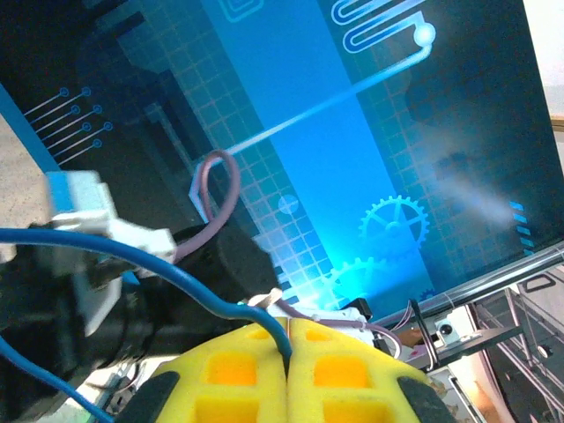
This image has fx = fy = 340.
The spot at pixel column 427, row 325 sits 79 cm from the camera.
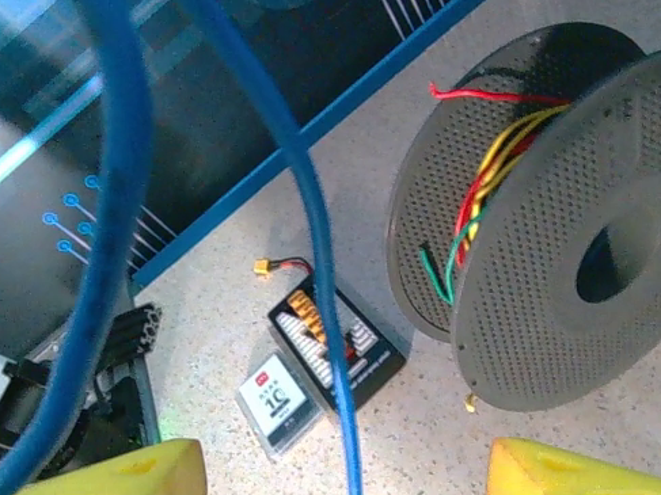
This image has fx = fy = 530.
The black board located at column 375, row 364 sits 40 cm from the camera.
